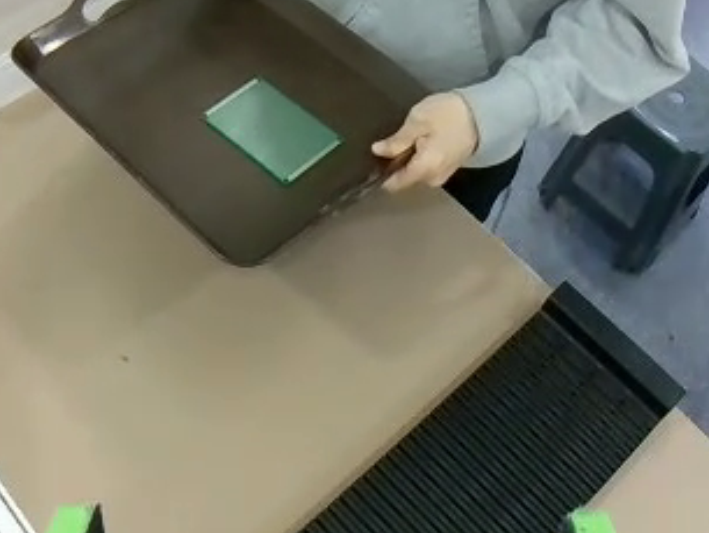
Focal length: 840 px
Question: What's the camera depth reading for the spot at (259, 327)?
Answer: 88.8 centimetres

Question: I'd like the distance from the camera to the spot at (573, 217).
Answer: 202.0 centimetres

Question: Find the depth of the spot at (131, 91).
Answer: 81.2 centimetres

